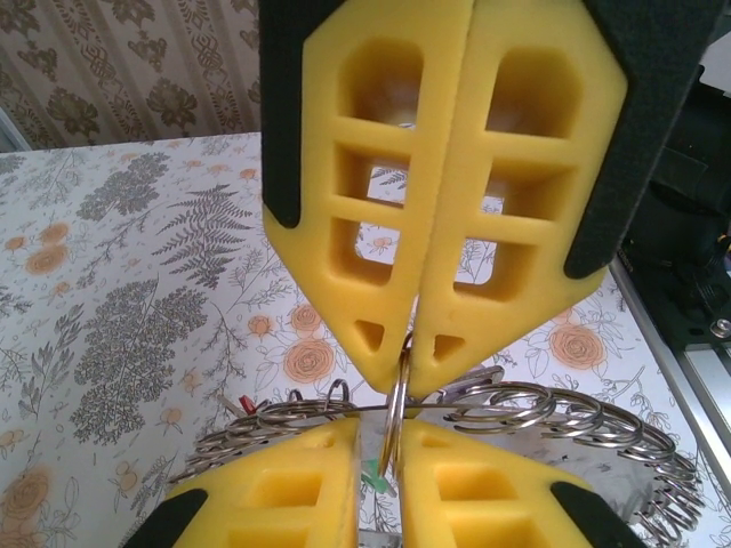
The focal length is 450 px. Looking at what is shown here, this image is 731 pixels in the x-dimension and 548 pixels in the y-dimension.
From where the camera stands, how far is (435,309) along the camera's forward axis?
0.07 metres

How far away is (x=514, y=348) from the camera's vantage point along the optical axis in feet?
1.10

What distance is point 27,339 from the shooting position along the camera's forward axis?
37.7 centimetres

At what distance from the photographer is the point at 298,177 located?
0.216ft

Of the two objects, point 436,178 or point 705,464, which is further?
point 705,464

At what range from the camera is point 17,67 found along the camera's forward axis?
0.57 meters

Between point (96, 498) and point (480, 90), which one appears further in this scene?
point (96, 498)

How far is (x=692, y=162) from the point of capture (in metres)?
0.29

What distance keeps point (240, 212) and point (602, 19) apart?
17.74 inches

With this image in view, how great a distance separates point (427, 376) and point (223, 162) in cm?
51.9

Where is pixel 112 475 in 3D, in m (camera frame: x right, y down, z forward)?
(-0.172, 0.134, 0.294)

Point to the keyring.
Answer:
(548, 411)

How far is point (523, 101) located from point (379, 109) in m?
0.02

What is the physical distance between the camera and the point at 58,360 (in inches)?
14.20

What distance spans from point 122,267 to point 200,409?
0.618ft

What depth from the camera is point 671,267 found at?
35.8 centimetres

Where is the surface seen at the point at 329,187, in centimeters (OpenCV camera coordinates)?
(-0.6, -1.3, 6.6)

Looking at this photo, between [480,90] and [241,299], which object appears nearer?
[480,90]
